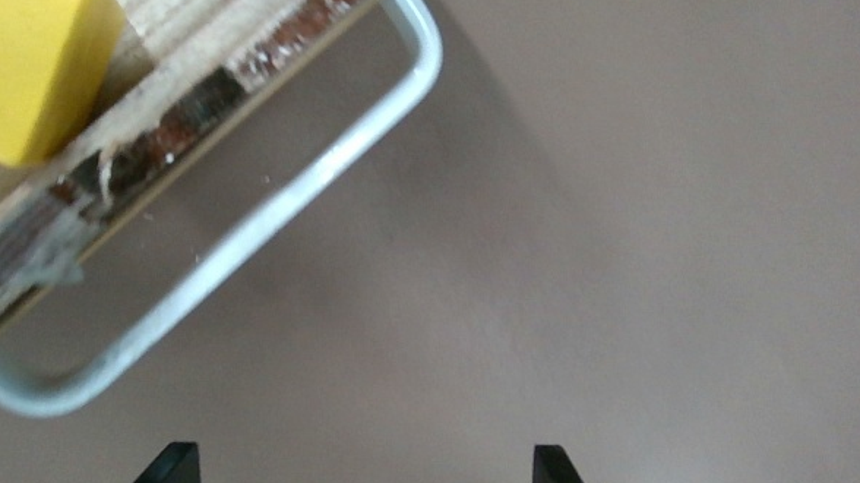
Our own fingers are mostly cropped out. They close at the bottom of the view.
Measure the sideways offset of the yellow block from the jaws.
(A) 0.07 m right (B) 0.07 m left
B
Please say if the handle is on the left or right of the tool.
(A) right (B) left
B
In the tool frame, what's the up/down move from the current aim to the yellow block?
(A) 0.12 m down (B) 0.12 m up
B
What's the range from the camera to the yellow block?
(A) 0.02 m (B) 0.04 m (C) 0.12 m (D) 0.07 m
C
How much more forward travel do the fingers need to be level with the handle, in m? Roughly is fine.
0.01 m
